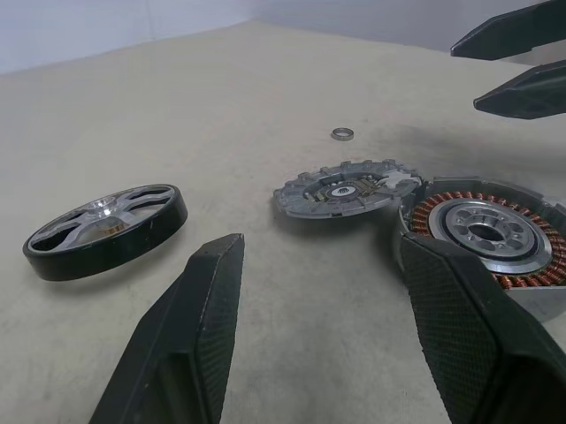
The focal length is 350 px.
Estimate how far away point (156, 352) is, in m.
0.06
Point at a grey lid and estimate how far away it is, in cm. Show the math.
Location: (350, 189)
Edges: (278, 204), (415, 173)
Size in the image = sqrt((415 - 278)^2 + (204 - 173)^2) = 140 px
Physical size: about 8.5 cm
Distance = focal length * physical size / size in the image = 350 * 8.5 / 140 = 21.2 cm
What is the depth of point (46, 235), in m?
0.19
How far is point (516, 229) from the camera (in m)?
0.18
